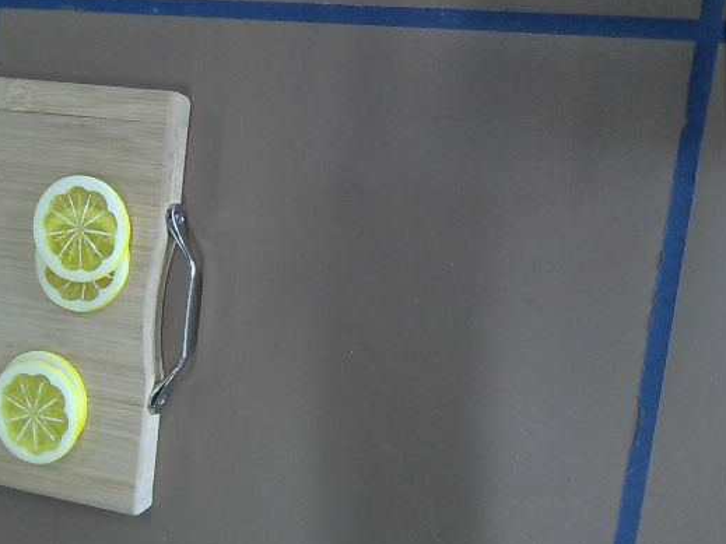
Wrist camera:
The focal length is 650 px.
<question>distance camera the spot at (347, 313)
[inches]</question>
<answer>Roughly 13.8 inches</answer>
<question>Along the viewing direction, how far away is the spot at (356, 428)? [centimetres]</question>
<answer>Roughly 35.2 centimetres</answer>
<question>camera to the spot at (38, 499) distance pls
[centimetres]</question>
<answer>Roughly 39.6 centimetres</answer>
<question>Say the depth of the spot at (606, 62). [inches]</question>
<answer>Roughly 12.5 inches</answer>
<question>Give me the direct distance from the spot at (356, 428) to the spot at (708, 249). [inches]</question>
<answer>Roughly 7.8 inches</answer>
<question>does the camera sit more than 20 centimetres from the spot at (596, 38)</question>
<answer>Yes</answer>
